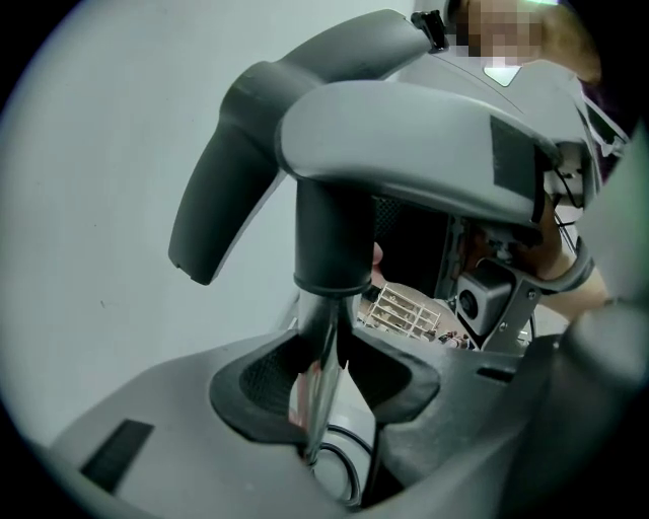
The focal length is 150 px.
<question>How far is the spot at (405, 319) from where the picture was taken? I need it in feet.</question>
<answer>~17.3 feet</answer>
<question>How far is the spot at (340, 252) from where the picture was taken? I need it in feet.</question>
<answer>~0.3 feet</answer>
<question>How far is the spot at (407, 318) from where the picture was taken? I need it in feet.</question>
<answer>~17.3 feet</answer>
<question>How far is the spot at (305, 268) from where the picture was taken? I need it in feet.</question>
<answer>~0.3 feet</answer>
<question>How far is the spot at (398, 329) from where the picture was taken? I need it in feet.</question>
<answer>~17.2 feet</answer>
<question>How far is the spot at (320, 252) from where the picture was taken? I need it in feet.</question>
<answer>~0.3 feet</answer>
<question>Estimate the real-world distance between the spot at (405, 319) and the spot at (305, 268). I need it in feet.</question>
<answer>~21.3 feet</answer>
